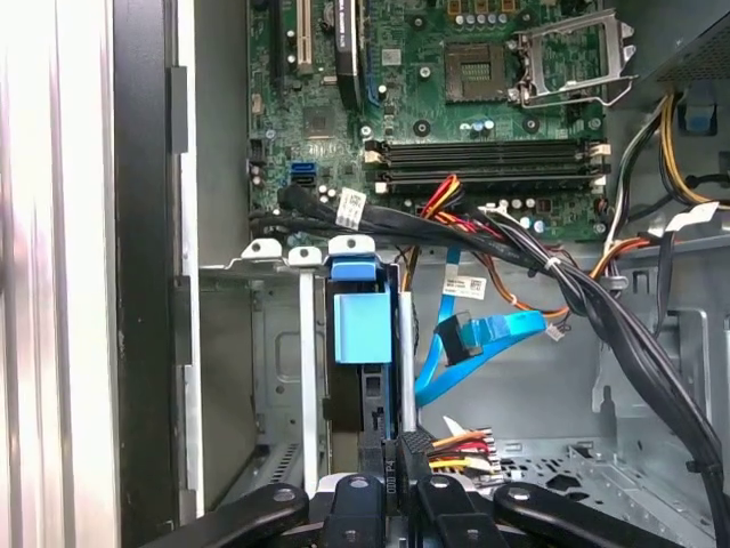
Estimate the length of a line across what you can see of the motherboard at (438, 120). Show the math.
Actual size ≈ 24.2 cm
Edges: (250, 120), (602, 120)
Size in pixels = 602 - 250 = 352 px
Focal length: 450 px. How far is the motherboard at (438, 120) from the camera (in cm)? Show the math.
Distance = focal length * actual size / size in pixels = 450 * 24.2 / 352 = 30.9 cm
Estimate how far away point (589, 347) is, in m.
0.322
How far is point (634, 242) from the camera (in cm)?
27.8
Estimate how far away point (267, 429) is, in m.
0.323
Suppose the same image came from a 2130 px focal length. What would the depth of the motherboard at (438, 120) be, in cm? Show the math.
Distance = focal length * actual size / size in pixels = 2130 * 24.2 / 352 = 146.4 cm
